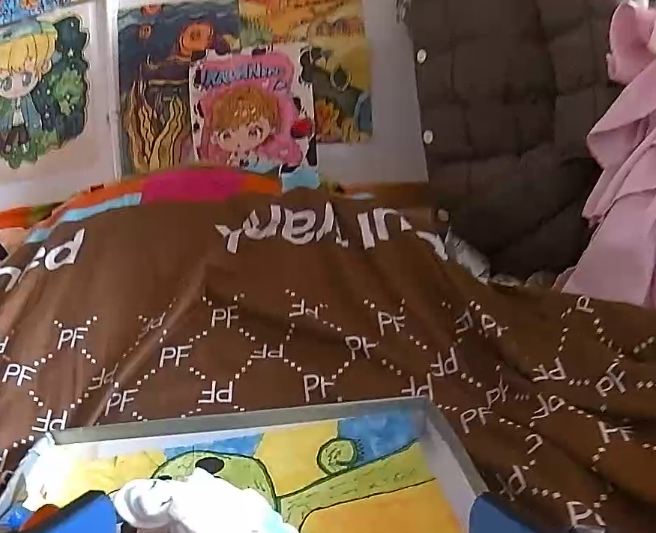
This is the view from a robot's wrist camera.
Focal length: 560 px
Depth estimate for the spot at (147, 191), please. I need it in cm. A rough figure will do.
The camera is 78cm from the spot at (147, 191).
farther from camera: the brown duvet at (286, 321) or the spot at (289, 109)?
The spot at (289, 109), I'd say.
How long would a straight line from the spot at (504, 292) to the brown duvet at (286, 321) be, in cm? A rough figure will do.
Somewhere around 24cm.
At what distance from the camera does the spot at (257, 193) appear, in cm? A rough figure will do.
Its depth is about 76cm.
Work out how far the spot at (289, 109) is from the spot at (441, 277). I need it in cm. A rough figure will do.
Somewhere around 65cm.
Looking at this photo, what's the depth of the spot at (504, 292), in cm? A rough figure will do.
Close to 59cm.
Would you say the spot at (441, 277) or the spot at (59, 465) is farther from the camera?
The spot at (441, 277) lies farther out.
